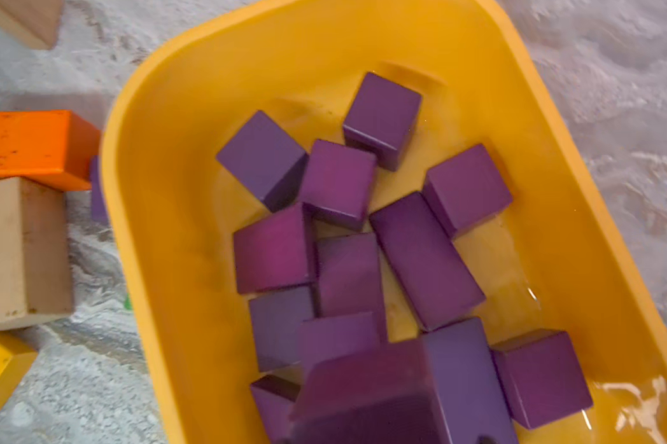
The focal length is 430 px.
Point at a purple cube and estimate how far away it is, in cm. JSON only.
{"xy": [442, 291], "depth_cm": 18.7}
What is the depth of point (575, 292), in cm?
18.0
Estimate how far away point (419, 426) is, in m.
0.081
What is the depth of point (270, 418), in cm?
17.1
